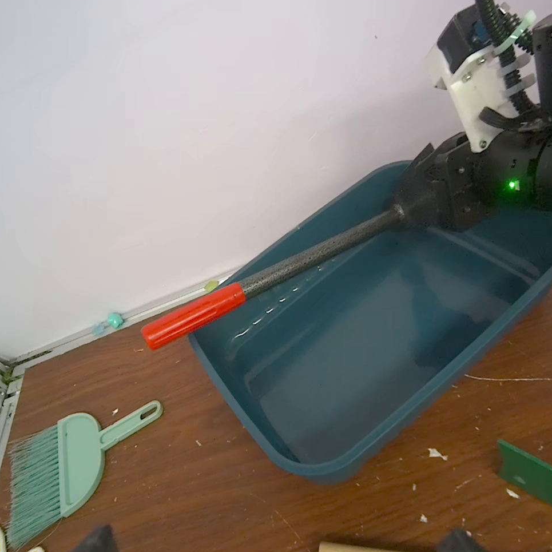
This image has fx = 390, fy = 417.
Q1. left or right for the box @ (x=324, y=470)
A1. Right.

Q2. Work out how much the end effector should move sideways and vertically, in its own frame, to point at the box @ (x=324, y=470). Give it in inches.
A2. 1.5 inches right and 5.2 inches down.

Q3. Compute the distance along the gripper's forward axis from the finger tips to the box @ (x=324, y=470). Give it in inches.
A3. Approximately 5.6 inches.

